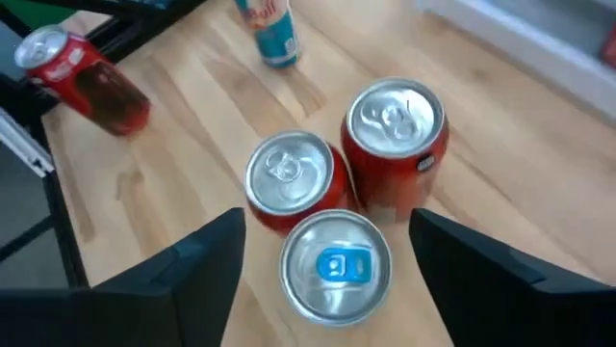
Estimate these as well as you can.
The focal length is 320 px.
Would the lens need a longer focus distance for the glossy metal can @ (337, 254) than for the blue can @ (266, 23)?

no

If you moved straight from the lens to each object at the same pace, which trip, to the blue can @ (266, 23) or the glossy metal can @ (337, 254), would be quicker?

the glossy metal can

